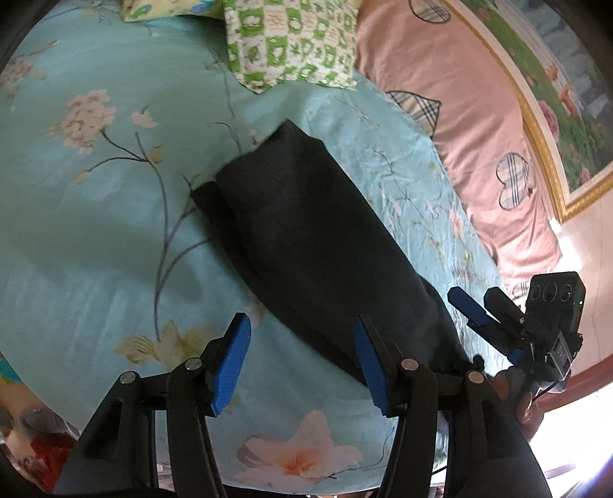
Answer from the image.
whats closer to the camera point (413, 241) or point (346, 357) point (346, 357)
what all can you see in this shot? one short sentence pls A folded black garment on teal floral bedding, a green and white patterned pillow, pink fabric with heart patches, a gold-framed picture, and grippers with blue fingertips.
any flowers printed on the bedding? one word Yes
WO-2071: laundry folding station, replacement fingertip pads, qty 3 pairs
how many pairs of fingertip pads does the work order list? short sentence The work order lists 3 pairs of fingertip pads.
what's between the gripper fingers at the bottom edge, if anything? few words nothing, fingers are open
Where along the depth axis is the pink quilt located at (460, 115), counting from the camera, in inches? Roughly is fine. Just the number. 17
